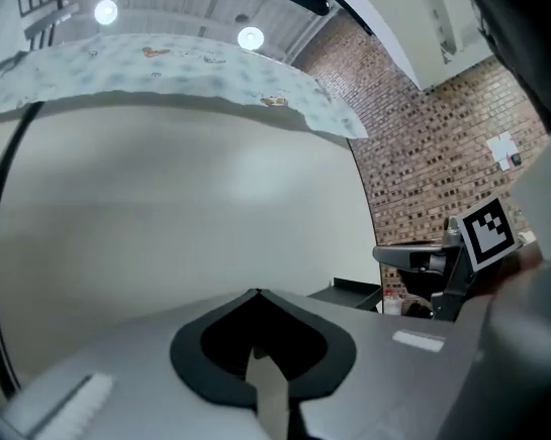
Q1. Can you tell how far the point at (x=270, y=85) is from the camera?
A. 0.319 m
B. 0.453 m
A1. A

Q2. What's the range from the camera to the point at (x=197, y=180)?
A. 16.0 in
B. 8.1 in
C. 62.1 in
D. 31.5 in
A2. B

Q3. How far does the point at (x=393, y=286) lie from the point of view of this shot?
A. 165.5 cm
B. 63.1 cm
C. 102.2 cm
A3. A

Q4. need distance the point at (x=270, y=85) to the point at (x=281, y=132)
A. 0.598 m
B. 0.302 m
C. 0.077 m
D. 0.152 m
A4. D

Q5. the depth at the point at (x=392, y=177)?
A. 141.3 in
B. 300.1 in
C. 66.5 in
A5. C

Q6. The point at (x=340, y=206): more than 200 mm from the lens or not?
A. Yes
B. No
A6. A

